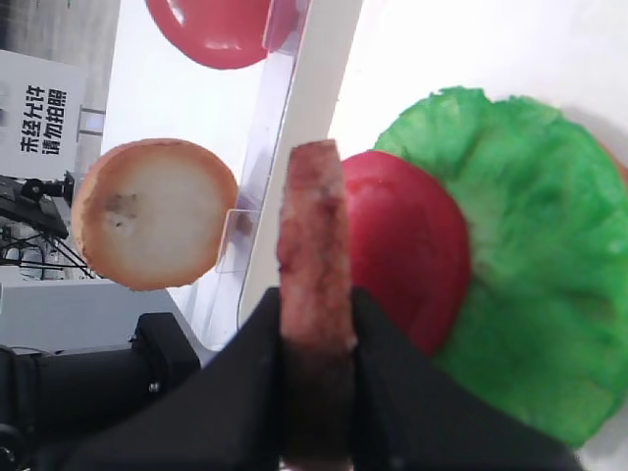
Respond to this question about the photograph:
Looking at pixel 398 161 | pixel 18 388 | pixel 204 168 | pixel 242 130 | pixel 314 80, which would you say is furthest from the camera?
pixel 18 388

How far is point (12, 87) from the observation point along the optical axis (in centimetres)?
259.9

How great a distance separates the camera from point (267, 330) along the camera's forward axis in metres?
0.094

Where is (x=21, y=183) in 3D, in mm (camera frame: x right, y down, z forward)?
(-730, -92, 1193)

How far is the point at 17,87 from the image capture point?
8.564ft

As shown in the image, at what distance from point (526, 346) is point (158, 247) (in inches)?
8.48

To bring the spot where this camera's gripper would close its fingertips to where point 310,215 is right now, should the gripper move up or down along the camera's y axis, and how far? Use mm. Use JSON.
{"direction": "up", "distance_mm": 26}

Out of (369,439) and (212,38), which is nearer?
(369,439)

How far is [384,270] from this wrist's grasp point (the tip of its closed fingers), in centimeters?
5.2

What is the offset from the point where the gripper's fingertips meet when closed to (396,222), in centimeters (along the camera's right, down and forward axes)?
(2.8, -2.4, 4.2)

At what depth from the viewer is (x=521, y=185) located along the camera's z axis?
14.0 centimetres

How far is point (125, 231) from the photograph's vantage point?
0.893 feet

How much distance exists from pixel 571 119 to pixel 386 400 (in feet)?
0.393

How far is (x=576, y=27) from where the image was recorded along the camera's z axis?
14.9cm

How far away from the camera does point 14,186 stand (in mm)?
1142

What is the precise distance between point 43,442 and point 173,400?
365mm

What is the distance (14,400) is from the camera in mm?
352

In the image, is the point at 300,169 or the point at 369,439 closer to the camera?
the point at 369,439

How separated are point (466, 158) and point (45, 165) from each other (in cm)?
306.4

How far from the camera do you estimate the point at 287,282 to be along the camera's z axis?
0.091 m

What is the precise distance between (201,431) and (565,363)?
103mm

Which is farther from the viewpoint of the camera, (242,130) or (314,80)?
(242,130)

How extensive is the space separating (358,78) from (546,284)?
13.9cm

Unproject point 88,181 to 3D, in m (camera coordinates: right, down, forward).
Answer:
(-0.123, -0.021, 0.260)

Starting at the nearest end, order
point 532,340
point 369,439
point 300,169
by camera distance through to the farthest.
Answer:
point 369,439
point 300,169
point 532,340

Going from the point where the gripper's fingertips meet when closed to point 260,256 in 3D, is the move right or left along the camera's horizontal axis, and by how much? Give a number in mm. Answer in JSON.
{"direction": "left", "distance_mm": 30}

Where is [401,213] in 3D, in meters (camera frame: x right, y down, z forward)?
(0.029, -0.002, 0.164)
